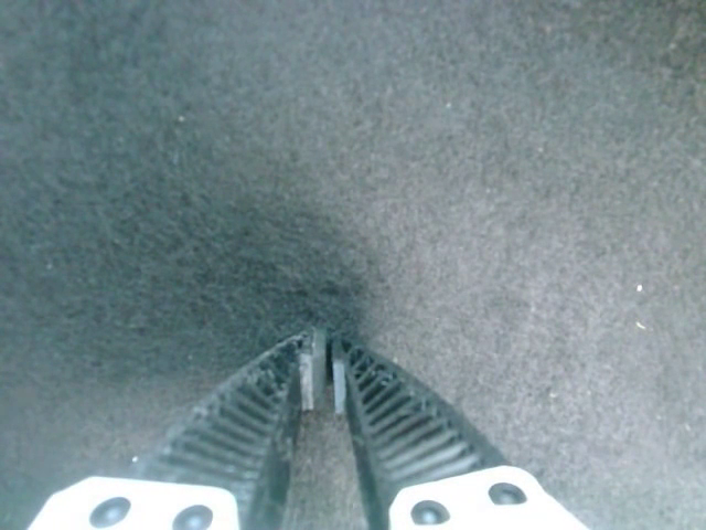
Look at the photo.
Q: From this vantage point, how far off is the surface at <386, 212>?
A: I'd estimate 13.7 centimeters.
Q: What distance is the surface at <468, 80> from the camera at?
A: 13.3 centimeters or so.
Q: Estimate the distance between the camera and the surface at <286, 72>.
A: It's roughly 13.0 centimeters from the lens.
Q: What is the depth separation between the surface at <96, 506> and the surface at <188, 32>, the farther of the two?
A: By about 5.2 centimeters.
